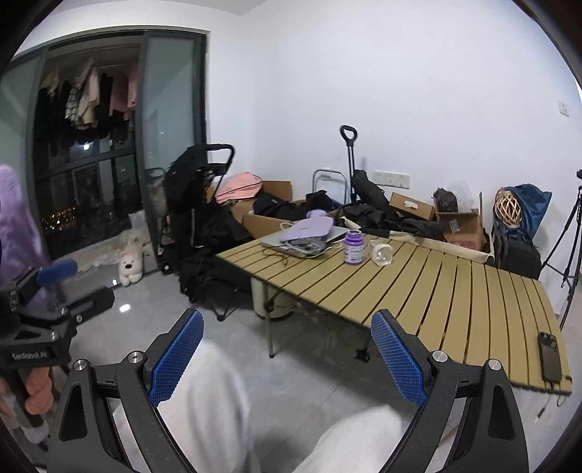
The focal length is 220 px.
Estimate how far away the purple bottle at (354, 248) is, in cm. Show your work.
Actual size ≈ 10.4 cm
Edge pixels: (354, 230), (354, 264)
Apparent size = 264 - 230 = 34 px
Distance = focal length × actual size / apparent size = 220 × 10.4 / 34 = 67.3 cm
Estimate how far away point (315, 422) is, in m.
0.597
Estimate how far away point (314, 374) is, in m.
0.809
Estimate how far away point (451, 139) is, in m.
0.901
